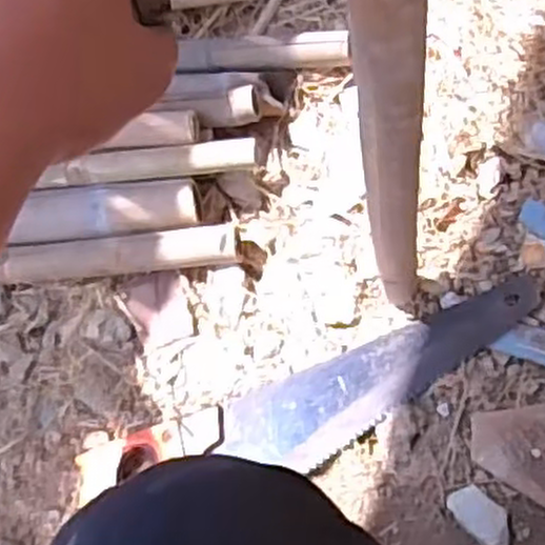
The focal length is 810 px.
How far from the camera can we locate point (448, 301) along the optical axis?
0.879m

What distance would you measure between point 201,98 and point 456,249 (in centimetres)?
33.5

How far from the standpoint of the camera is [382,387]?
0.844 m

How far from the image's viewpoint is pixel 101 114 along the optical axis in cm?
26.0

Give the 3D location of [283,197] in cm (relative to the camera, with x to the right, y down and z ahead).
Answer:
(1.4, -8.9, 94.7)

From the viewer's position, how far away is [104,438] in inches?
34.45

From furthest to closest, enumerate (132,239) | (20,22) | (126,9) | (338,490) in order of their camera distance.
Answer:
(132,239), (338,490), (126,9), (20,22)

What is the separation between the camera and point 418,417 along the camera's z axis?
2.732ft

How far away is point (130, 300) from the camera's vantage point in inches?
36.53

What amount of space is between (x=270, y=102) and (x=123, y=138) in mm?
178

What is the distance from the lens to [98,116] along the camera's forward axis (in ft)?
0.849

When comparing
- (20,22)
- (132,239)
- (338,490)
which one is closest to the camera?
(20,22)

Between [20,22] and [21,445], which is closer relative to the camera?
[20,22]

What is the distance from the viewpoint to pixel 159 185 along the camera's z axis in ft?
2.993

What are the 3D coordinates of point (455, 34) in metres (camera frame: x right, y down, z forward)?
(0.229, -0.299, 0.974)

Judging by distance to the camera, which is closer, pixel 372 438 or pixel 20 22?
pixel 20 22

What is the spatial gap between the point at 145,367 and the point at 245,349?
107 mm

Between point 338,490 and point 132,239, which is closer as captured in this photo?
point 338,490

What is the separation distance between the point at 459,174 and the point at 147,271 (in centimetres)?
37.4

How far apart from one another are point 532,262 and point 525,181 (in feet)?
0.325

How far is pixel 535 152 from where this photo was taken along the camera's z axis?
2.921 ft

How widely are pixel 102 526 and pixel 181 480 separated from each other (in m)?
0.043

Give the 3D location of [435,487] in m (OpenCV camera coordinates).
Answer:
(0.161, 0.209, 0.810)
